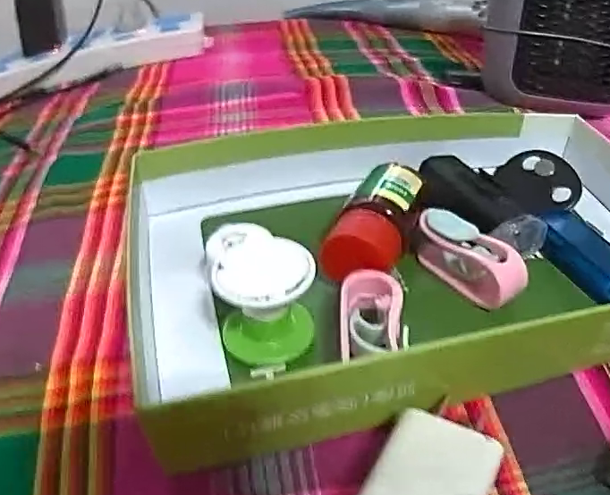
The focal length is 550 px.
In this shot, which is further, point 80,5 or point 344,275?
point 80,5

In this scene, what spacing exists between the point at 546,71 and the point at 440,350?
27.8 centimetres

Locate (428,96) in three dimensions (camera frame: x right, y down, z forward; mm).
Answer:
(83, -111, 380)

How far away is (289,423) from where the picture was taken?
0.504ft

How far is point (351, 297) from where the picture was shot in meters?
0.197

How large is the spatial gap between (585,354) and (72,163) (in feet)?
0.971

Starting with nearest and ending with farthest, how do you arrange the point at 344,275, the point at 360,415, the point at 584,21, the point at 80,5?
the point at 360,415
the point at 344,275
the point at 584,21
the point at 80,5

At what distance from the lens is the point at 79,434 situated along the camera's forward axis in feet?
0.559

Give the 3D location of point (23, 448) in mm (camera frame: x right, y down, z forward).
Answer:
(-102, 62, 167)

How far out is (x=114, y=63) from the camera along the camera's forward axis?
0.454 meters

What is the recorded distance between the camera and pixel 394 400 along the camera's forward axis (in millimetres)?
160

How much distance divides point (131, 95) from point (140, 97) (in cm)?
1.4

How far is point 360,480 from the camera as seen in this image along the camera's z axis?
6.07 inches

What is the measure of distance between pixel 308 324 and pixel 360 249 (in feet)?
0.108

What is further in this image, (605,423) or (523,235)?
(523,235)

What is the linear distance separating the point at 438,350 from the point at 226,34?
1.526 feet

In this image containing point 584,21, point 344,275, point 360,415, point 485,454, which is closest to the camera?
point 485,454

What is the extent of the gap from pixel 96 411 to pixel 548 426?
158mm

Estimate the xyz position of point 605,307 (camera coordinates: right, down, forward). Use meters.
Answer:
(0.097, 0.017, 0.160)

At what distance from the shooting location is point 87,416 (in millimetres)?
176

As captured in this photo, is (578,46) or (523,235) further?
(578,46)

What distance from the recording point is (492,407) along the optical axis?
173mm

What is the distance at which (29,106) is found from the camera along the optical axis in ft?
1.377
